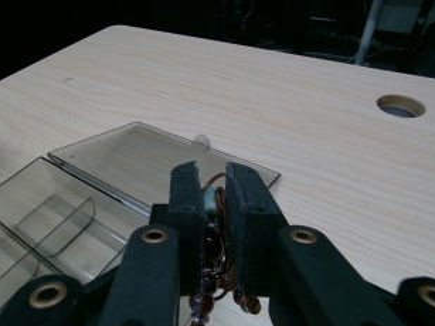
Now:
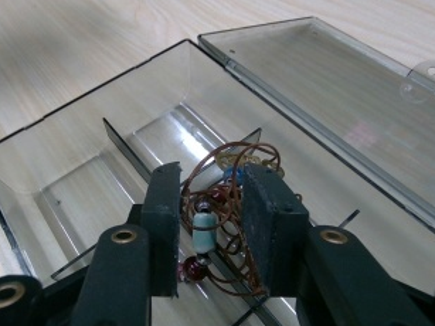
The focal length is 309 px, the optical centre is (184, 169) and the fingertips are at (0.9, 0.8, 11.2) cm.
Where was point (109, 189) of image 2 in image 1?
[4, 263]
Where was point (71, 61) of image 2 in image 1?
out of view
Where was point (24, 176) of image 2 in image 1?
out of view
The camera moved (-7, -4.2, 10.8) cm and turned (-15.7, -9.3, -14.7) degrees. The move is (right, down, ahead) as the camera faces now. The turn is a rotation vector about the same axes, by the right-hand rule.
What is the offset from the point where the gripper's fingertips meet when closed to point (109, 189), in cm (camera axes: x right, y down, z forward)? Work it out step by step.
Same point in image 1: (4, 263)
Lens distortion: small
Without the rotation = (4, 263) rotated by (15.7, 9.3, 14.7) degrees = (63, 135)
Parallax in y = 135 − 189 = -54 px
Pixels from centre = 135 − 169 = -34 px
Depth = (focal length × move down − pixels from centre × move ahead) ÷ parallax = (309 × (-4.2) − (-34) × 10.8) ÷ (-54) = (-1297.8 − (-367.2)) ÷ (-54) = -930.6 ÷ (-54) = 17.2 cm
Right of the camera = (x − centre x) × depth ÷ focal length = (109 − 184) × 17.2 ÷ 309 = -4.2 cm
Down from the camera = (y − centre y) × depth ÷ focal length = (189 − 169) × 17.2 ÷ 309 = 1.1 cm
From the fingertips = (right, down, depth) − fingertips = (-4.2, 1.1, 17.2) − (0.9, 0.8, 11.2) = (-5.1, 0.3, 6.0) cm
Between the fingers? no
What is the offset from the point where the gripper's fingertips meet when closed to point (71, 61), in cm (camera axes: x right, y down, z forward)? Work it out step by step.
Same point in image 1: out of view, so can't triangulate
Depth ≈ 23.3 cm
Right of the camera = (x − centre x) × depth ÷ focal length = (71 − 184) × 23.3 ÷ 309 = -8.5 cm
Down from the camera = (y − centre y) × depth ÷ focal length = (61 − 169) × 23.3 ÷ 309 = -8.1 cm
From the fingertips = (right, down, depth) − fingertips = (-8.5, -8.1, 23.3) − (0.9, 0.8, 11.2) = (-9.4, -8.9, 12.1) cm
Between the fingers? no
